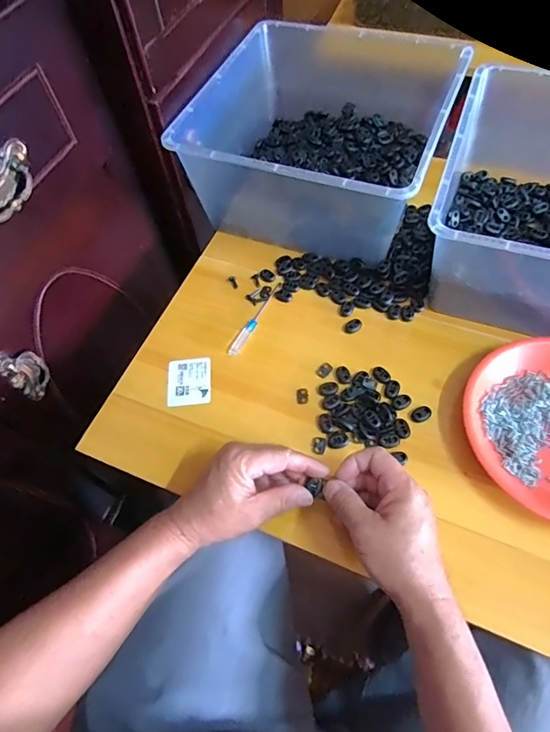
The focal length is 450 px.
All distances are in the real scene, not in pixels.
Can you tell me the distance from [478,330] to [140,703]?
50.6cm

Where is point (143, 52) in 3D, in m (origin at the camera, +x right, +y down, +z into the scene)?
(-0.138, -0.328, 0.469)

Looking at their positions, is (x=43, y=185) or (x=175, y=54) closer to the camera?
(x=43, y=185)

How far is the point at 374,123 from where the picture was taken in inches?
26.28

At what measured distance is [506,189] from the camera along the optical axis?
0.609 meters

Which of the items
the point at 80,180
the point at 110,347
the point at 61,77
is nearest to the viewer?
the point at 61,77

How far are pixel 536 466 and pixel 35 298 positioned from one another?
54.3 centimetres

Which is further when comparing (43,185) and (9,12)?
(43,185)

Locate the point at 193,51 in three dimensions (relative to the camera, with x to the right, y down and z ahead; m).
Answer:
(-0.100, -0.385, 0.548)

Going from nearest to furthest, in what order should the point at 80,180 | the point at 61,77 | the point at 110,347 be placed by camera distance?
the point at 61,77 < the point at 80,180 < the point at 110,347

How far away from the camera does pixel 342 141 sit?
655 millimetres

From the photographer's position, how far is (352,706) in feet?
1.551

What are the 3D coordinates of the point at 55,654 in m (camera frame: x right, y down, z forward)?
(-0.164, 0.216, 0.335)

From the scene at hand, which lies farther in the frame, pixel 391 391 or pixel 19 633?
pixel 391 391

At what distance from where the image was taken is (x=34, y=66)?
1.281ft

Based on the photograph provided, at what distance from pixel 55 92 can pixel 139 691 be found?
0.550 metres

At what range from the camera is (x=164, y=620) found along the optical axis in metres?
0.421

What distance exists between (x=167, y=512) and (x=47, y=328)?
11.04 inches

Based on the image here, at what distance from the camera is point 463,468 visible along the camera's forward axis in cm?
44.5

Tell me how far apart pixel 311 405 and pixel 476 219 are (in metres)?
0.319

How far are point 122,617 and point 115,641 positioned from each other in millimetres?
20

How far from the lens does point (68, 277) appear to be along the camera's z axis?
52.2 cm

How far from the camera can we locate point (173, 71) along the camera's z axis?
0.517m
